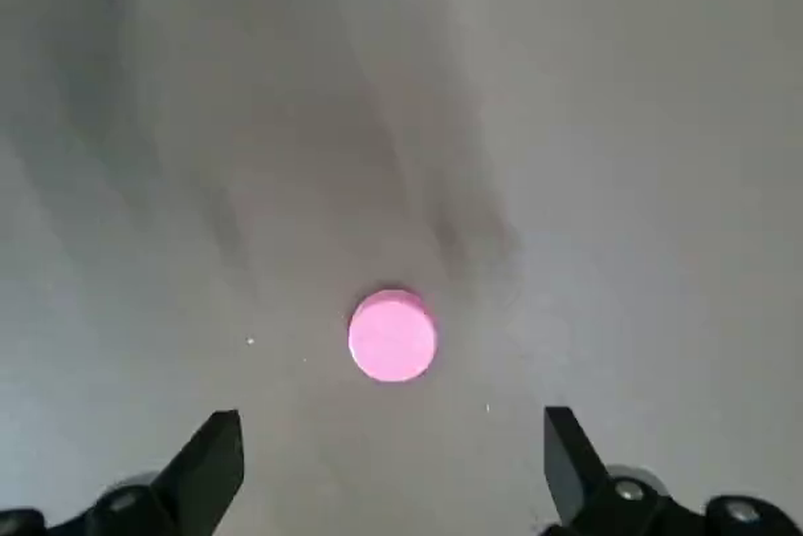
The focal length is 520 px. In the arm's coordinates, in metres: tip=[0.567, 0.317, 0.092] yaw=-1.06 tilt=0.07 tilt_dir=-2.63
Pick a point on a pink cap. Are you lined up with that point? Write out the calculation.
Pink cap: at (392, 337)
Spot straight below the gripper: (406, 328)
Gap right in the picture ≈ -0.006 m
Gap up in the picture ≈ -0.004 m
Picture right, in the arm's axes = (cos(yaw), sin(yaw)) = (cos(-1.06), sin(-1.06)) = (0.489, -0.872)
Picture up, in the arm's axes = (-sin(yaw), cos(yaw)) = (0.872, 0.489)
Move = gap right * picture right + gap up * picture up = -0.006 * (0.489, -0.872) + (-0.004) * (0.872, 0.489) = (-0.006, 0.003) m
Target = tip + move = (0.567, 0.317) + (-0.006, 0.003) = (0.561, 0.320) m
Length of the move = sqrt((-0.006)^2 + 0.003^2) = 0.007 m
Lined up (within 0.02 m)? 0.007 < 0.02, so yes
